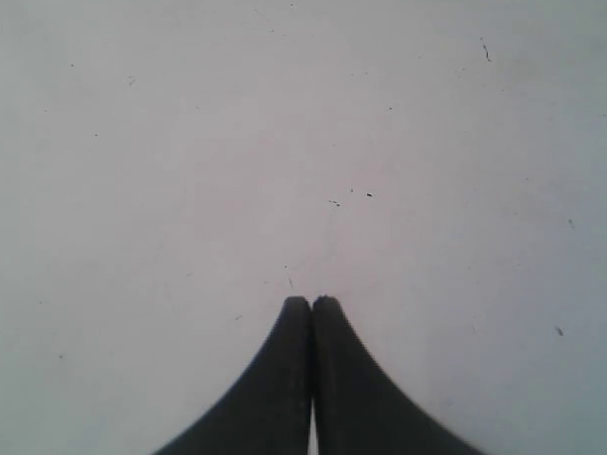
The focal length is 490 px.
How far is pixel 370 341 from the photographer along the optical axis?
0.260m

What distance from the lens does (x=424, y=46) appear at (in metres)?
0.452

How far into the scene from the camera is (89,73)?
1.584ft

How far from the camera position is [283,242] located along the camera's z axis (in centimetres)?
31.0

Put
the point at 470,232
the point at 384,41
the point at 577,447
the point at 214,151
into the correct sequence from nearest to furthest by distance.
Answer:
the point at 577,447, the point at 470,232, the point at 214,151, the point at 384,41

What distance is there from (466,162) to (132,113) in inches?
11.21

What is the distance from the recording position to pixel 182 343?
27.4cm

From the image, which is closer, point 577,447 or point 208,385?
point 577,447

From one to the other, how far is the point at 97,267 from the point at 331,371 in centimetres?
26.9

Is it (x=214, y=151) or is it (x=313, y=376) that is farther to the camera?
(x=214, y=151)

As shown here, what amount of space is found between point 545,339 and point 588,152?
15.6 cm

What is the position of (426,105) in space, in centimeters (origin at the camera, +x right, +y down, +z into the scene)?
(10.0, -9.9, 39.1)

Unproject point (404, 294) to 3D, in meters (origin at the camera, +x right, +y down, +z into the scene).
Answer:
(0.056, 0.038, 0.276)

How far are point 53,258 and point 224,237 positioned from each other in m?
0.114

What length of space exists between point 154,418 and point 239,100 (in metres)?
0.271

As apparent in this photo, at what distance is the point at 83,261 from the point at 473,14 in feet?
1.387

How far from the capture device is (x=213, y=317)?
282 millimetres

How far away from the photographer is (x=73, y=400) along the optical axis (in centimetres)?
26.2

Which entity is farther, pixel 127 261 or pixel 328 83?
pixel 328 83

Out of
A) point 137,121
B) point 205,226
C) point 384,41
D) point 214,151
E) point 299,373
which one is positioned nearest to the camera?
point 299,373

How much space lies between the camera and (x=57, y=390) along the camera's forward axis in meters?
0.267

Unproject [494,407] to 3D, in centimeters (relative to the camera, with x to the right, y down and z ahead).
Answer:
(8.8, 8.3, 23.2)

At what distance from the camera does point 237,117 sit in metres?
0.408
